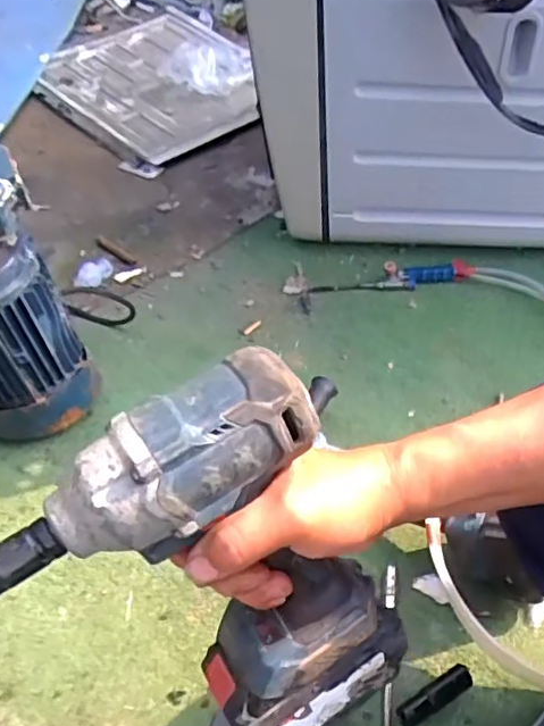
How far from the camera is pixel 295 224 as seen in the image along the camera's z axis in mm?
1046

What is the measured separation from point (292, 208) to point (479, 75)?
369 millimetres

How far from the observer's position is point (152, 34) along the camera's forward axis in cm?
162.3

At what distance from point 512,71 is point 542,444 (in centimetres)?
57.9

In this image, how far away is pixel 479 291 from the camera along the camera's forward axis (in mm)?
979

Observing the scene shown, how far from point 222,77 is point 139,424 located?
1.286 m

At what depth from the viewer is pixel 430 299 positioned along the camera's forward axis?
98.2 centimetres

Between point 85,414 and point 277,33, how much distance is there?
560 mm

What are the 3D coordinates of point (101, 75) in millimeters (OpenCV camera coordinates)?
(-346, -604, 1518)

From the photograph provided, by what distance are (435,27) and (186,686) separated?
751 millimetres

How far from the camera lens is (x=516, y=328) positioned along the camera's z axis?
93.1cm

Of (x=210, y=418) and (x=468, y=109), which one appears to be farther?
(x=468, y=109)

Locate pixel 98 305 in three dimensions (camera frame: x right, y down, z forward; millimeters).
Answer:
(-240, -77, 991)

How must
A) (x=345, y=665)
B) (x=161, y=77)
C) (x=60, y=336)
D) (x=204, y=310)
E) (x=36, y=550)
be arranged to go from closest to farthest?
(x=36, y=550)
(x=345, y=665)
(x=60, y=336)
(x=204, y=310)
(x=161, y=77)

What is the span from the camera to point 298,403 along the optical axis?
309mm

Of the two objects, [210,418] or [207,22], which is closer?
[210,418]

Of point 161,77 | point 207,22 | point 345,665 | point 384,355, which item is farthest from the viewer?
point 207,22

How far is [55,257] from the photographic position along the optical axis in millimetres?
1088

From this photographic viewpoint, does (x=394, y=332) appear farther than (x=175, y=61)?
No

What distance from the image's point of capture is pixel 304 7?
85.5cm

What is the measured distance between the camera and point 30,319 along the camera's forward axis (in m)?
0.712

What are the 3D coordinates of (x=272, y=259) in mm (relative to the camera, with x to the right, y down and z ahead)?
(8, -162, 1078)

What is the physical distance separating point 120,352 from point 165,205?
13.93 inches
